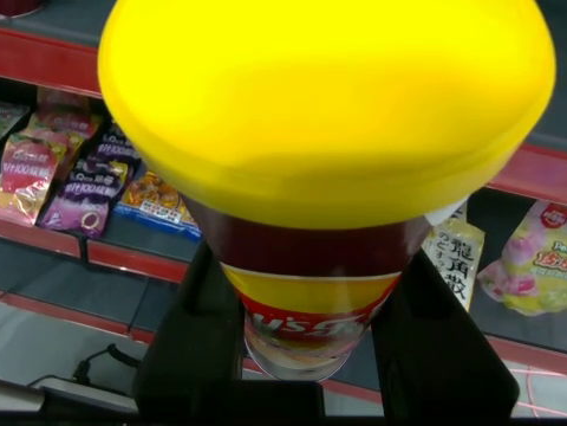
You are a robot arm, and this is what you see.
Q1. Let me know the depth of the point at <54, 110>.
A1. 78 cm

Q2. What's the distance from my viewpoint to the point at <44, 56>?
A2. 32 cm

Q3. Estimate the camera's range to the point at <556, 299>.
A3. 64 cm

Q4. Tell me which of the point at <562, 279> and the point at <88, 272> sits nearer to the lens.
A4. the point at <562, 279>

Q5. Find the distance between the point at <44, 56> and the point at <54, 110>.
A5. 55 cm

